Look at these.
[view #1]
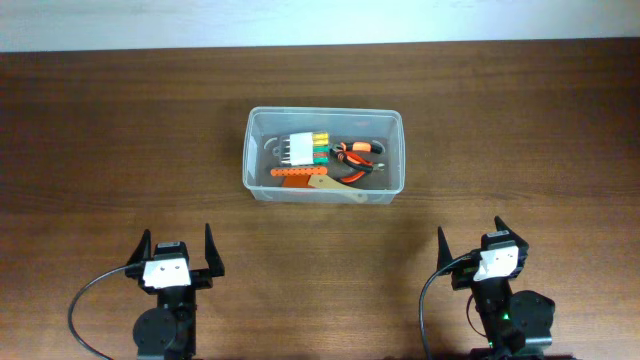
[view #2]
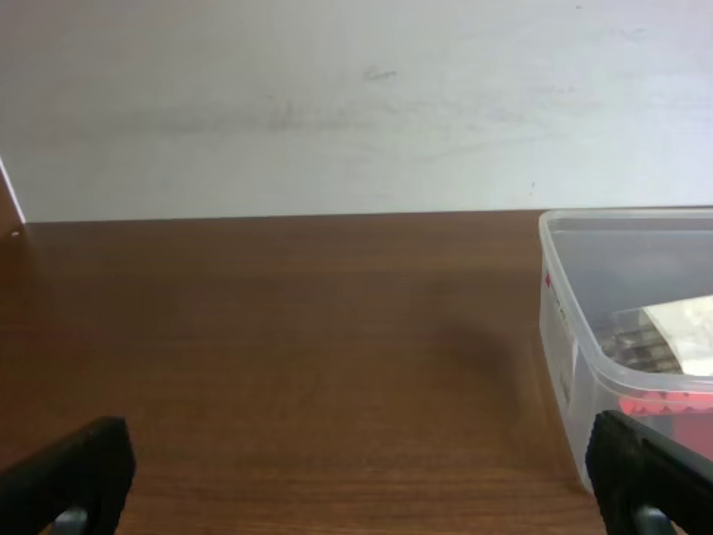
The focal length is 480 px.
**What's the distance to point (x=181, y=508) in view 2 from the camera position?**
27.8 cm

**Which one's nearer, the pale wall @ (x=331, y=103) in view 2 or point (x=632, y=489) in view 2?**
Point (x=632, y=489) in view 2

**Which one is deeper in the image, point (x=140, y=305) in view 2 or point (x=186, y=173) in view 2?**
Point (x=186, y=173) in view 2

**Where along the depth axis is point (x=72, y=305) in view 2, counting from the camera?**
48.7 cm

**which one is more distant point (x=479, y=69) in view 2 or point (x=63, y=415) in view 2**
Point (x=479, y=69) in view 2

